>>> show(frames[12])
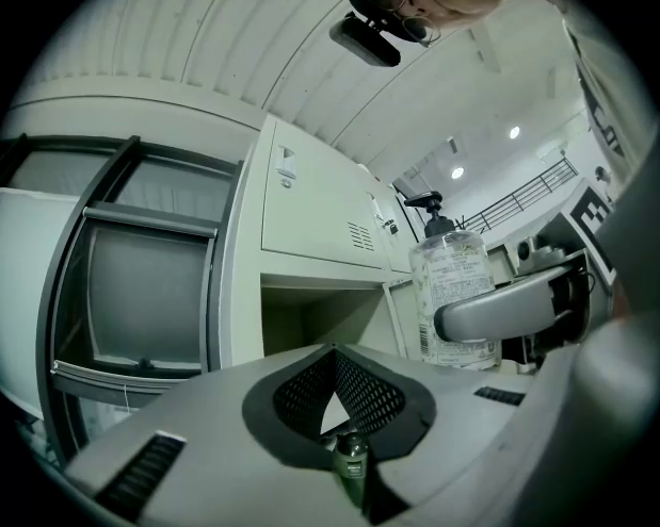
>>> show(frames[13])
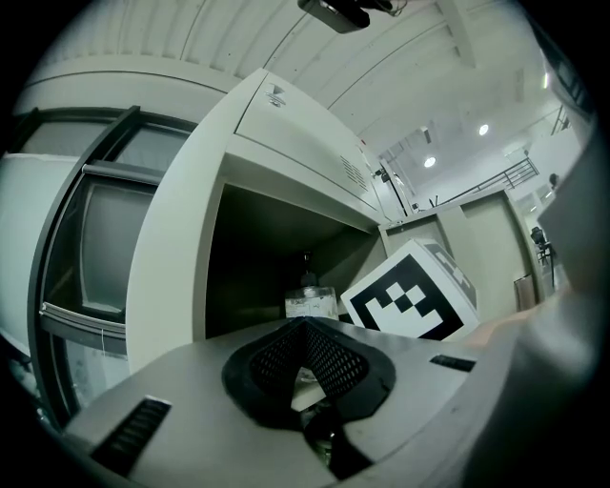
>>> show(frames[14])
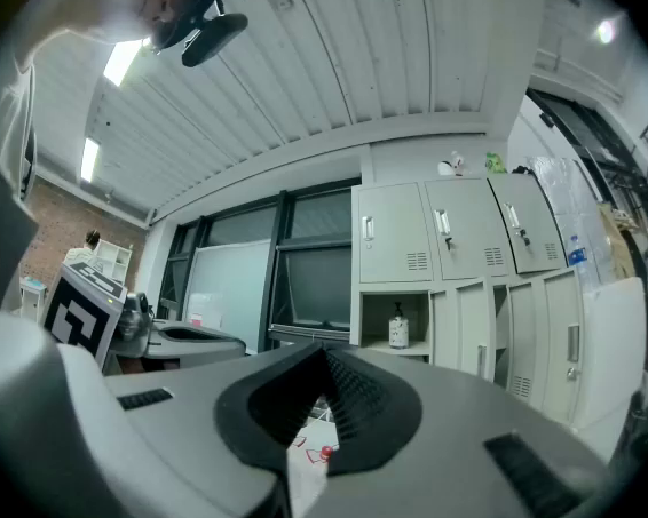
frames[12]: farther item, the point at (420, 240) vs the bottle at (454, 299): point at (420, 240)
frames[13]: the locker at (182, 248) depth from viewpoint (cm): 6
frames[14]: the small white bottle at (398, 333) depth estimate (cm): 57
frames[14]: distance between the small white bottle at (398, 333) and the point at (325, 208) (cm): 153
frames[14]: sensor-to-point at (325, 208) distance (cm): 183
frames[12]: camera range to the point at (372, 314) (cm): 36
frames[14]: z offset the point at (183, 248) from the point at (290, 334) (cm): 137
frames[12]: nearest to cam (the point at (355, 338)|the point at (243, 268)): point at (243, 268)
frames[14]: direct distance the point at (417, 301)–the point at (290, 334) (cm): 103
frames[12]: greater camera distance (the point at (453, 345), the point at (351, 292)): point at (351, 292)
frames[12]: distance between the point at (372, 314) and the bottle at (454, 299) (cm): 28
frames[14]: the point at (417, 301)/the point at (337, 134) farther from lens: point at (337, 134)
